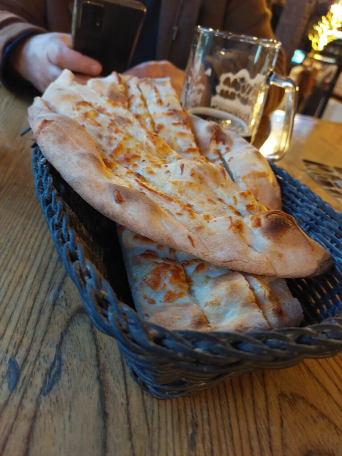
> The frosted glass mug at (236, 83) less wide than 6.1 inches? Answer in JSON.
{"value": true}
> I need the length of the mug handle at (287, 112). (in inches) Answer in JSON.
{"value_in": 3.6}
